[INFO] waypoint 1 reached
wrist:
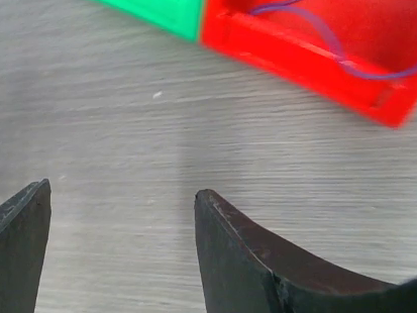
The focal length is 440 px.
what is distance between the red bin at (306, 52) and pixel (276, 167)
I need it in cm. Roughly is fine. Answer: 7 centimetres
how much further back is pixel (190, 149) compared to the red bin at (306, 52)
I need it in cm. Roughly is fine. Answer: 5 centimetres
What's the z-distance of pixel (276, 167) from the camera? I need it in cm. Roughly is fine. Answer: 28 centimetres
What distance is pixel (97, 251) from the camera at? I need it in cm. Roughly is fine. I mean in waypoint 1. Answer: 30 centimetres
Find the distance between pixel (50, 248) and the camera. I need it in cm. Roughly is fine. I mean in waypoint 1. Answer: 30 centimetres
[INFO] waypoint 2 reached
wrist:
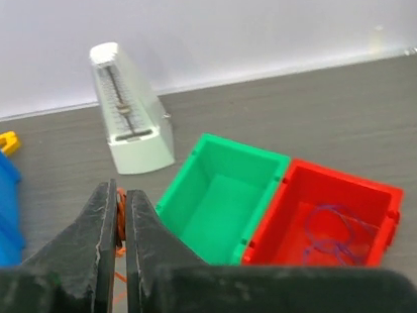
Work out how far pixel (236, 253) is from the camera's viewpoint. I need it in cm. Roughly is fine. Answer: 48 centimetres
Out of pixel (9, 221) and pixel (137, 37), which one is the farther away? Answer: Pixel (137, 37)
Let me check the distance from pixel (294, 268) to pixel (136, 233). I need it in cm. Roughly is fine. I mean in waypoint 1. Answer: 22 centimetres
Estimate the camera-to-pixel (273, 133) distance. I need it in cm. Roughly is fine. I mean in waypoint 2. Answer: 67 centimetres
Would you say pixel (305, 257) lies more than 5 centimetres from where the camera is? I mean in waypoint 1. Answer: Yes
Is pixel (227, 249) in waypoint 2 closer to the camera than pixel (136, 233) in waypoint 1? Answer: No
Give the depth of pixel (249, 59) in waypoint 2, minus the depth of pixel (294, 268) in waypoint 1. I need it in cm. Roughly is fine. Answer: 67 centimetres
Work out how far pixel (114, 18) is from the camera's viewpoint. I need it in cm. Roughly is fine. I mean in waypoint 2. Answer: 68 centimetres
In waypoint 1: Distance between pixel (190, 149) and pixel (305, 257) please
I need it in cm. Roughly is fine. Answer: 20 centimetres
